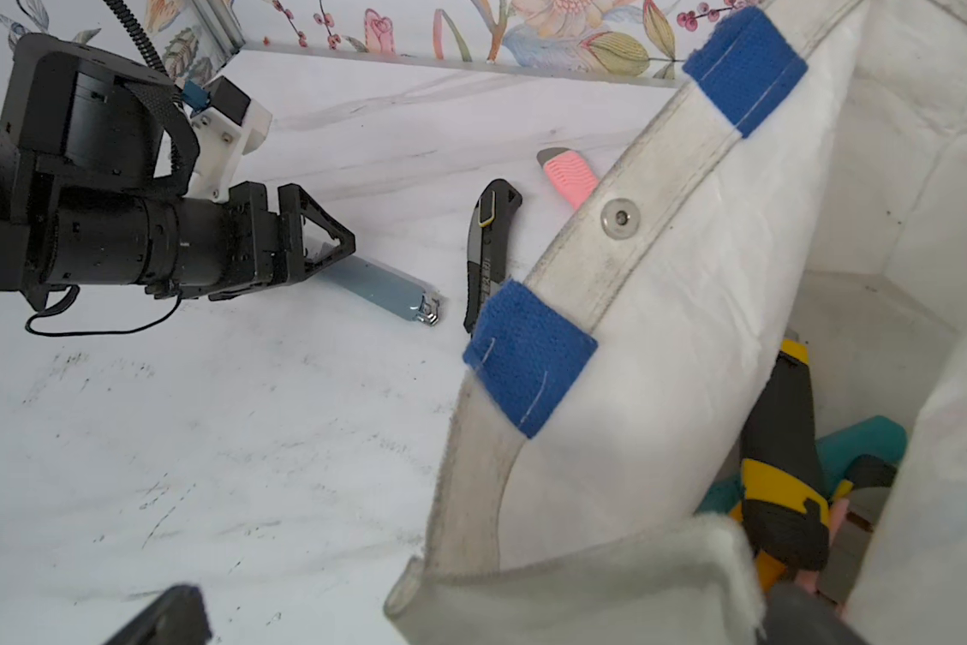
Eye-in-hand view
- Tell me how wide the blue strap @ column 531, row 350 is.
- Somewhere near 3.5cm.
